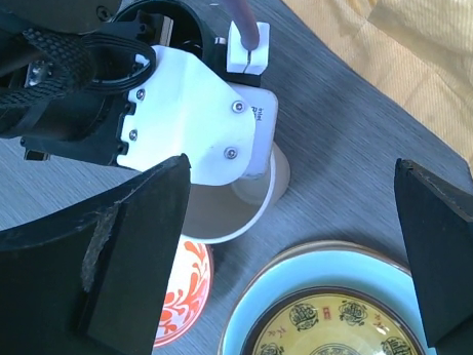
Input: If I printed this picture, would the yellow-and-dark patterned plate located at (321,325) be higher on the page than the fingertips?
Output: no
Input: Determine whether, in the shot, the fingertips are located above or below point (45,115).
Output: below
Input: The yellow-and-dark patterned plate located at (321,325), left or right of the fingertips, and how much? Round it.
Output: 2 cm to the right
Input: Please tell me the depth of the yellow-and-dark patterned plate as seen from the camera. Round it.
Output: approx. 32 cm
